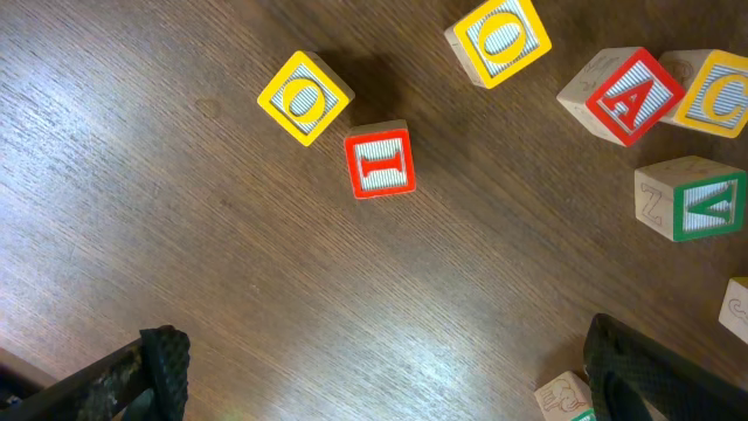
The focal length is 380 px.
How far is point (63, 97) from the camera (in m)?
0.20
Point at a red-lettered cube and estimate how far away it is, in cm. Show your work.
Location: (378, 142)
Opposite edges: (349, 165), (410, 155)
Apparent size = sqrt((410 - 349)^2 + (165 - 155)^2) = 62 px
True size ≈ 2.8 cm
Distance = focal length * true size / apparent size = 380 * 2.8 / 62 = 17.2 cm
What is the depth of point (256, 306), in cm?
24.5
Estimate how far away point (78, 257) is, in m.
0.24
